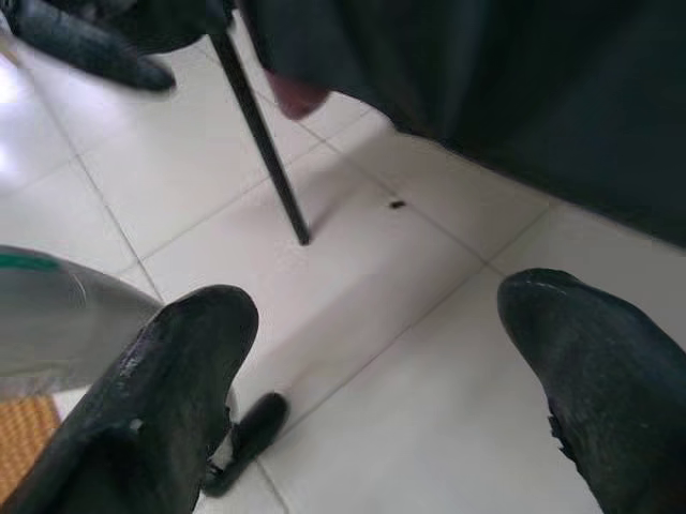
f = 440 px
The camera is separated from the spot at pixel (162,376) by 6.7 cm.
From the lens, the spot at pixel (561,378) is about 8.0 cm away.
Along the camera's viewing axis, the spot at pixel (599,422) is 6.9 cm out.
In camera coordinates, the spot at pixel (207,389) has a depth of 7.5 cm.
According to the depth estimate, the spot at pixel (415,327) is 81.0 cm from the camera.
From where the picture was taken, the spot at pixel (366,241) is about 88.0 cm away.
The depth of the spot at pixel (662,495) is 6.2 cm.
